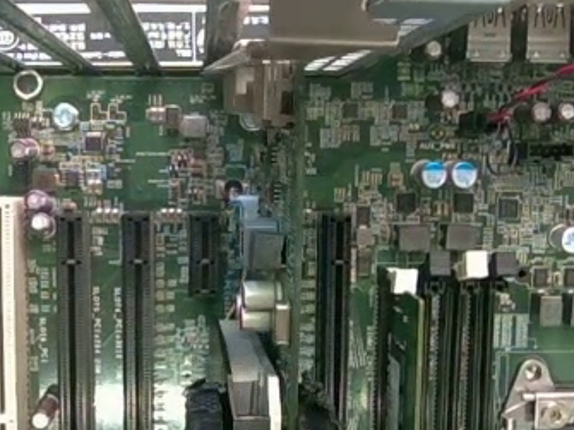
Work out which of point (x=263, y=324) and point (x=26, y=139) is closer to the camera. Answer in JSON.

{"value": "point (x=263, y=324)"}

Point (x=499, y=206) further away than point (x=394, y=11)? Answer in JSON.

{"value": true}

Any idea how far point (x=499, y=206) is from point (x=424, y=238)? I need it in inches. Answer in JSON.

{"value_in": 1.1}

